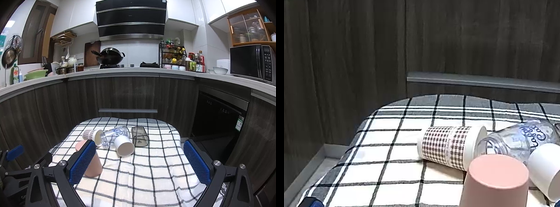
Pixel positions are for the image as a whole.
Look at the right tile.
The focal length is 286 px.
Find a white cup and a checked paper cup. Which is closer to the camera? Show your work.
White cup: pixel (556, 176), depth ≈ 33.7 cm
Checked paper cup: pixel (449, 146), depth ≈ 40.0 cm
Compare the depths: 33.7 < 40.0
Answer: white cup
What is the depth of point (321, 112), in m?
1.122
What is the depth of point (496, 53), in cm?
92.9
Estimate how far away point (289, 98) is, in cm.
89.2
